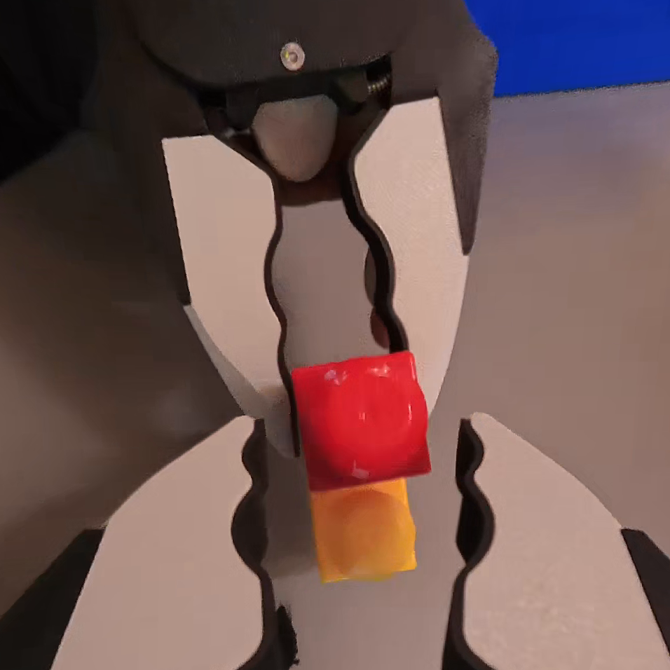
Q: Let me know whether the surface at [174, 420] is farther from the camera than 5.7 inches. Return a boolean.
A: True
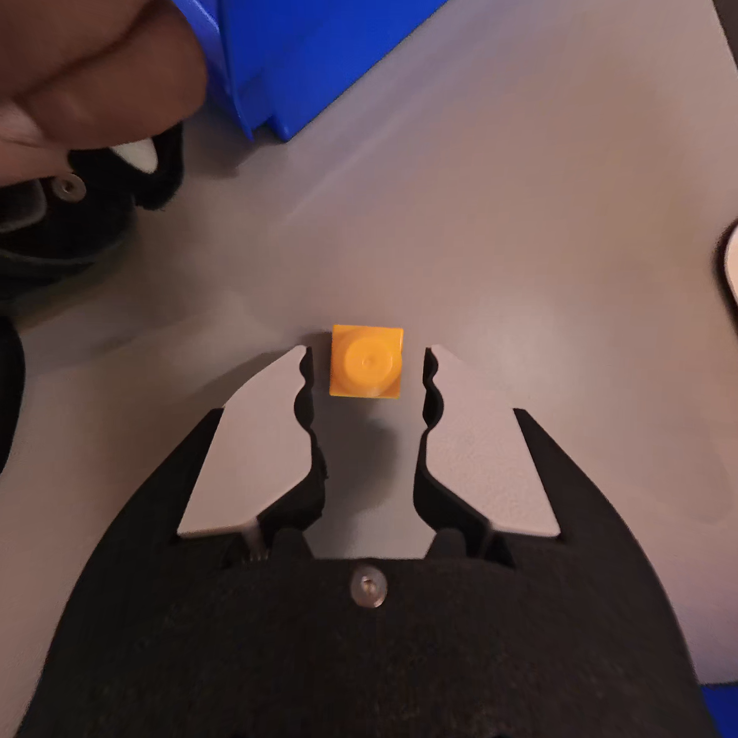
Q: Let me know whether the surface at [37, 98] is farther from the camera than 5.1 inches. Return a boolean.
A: False
